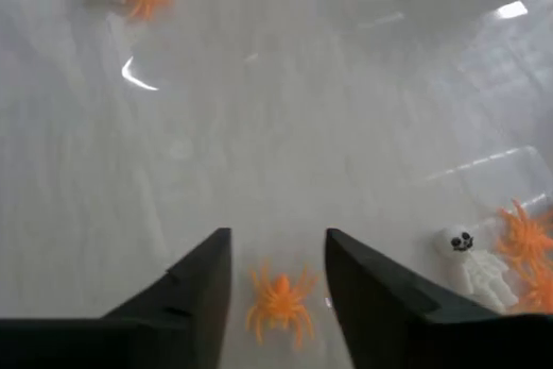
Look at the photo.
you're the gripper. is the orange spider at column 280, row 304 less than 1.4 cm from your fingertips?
No.
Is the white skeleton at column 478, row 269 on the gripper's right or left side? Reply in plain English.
Relative to the gripper, the white skeleton at column 478, row 269 is on the right.
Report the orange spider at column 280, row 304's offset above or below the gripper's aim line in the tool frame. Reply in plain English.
The TCP, moving up or down in the gripper's own frame to center on the orange spider at column 280, row 304, needs to go 3.2 cm down.
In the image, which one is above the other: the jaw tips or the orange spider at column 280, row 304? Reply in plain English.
The jaw tips appear above the orange spider at column 280, row 304 in the image.
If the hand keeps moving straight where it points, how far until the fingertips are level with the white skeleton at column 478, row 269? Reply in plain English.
The approach-axis offset between the TCP and the white skeleton at column 478, row 269 is 1.3 cm.
